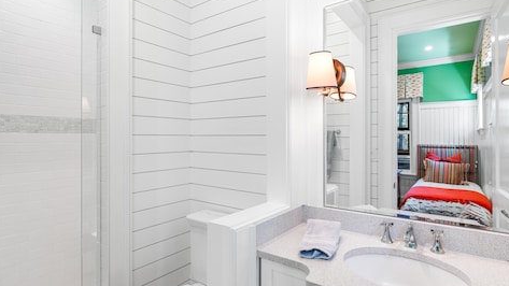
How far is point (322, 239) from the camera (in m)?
1.213
